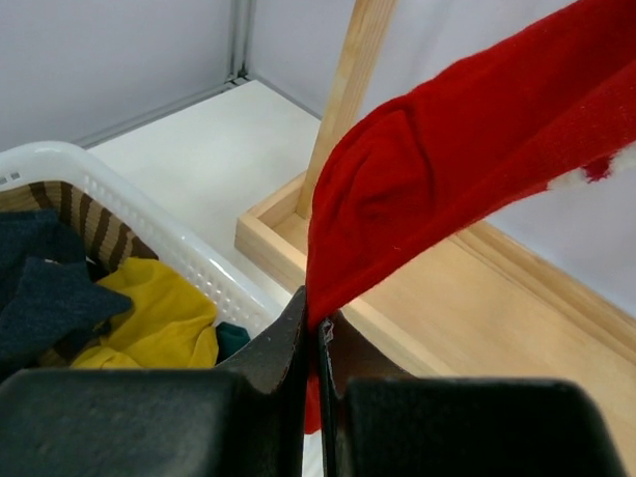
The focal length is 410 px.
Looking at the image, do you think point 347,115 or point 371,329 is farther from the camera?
point 347,115

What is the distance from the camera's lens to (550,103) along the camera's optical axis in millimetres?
105

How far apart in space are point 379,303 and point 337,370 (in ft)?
1.286

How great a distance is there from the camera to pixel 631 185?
488mm

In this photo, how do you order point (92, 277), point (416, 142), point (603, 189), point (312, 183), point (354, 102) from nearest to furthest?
point (416, 142)
point (92, 277)
point (354, 102)
point (312, 183)
point (603, 189)

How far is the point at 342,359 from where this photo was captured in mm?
84

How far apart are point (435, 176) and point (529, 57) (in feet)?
0.132

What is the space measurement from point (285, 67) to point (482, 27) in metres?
0.334

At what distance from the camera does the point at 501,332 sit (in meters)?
0.472

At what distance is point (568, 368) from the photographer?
1.507 ft

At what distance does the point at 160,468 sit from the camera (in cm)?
2.9

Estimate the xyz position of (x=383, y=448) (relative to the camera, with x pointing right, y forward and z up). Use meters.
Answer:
(0.005, 0.030, -0.016)

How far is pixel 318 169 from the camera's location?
0.459m

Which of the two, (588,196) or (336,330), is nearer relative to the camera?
(336,330)

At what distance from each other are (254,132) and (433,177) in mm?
536

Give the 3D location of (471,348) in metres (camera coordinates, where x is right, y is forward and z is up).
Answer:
(0.171, 0.448, -0.123)

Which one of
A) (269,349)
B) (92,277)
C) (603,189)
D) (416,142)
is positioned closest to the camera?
(269,349)

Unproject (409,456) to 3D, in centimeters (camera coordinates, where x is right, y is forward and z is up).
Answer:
(0.7, 3.0, -1.6)

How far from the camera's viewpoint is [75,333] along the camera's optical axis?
29.9 cm

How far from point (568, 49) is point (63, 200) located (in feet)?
1.355

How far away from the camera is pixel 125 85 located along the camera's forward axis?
1.953ft

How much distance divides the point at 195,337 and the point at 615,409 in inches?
17.91

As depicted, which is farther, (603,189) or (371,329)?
(603,189)
